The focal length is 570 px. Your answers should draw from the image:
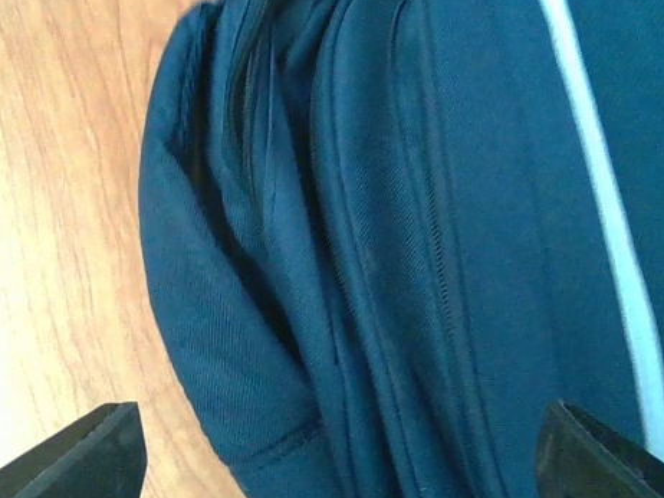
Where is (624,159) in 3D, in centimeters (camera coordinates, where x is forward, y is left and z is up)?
(18.5, -9.7, 3.0)

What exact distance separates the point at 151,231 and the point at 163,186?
1.4cm

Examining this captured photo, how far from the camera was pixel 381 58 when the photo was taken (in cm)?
19.7

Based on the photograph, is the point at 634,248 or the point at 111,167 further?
the point at 111,167

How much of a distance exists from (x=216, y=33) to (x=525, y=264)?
4.70 inches

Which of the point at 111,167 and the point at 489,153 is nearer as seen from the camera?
the point at 489,153

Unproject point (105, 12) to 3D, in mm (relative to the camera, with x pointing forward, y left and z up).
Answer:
(229, 94, 98)

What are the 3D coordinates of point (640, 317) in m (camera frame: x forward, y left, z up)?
(0.171, -0.094, -0.021)

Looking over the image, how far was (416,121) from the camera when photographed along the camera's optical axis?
18.3 centimetres

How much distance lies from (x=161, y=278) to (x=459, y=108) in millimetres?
104

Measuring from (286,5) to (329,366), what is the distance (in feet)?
0.41

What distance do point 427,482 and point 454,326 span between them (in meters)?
0.05

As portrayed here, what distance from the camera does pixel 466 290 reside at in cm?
16.2

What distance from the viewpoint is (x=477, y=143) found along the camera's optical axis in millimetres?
174

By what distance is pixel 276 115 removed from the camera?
16.9 centimetres

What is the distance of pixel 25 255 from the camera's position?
8.13 inches

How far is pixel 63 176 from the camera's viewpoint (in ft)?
0.70

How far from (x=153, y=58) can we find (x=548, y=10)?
15.4 centimetres

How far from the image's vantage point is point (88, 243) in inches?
8.35

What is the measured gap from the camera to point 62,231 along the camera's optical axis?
0.692ft
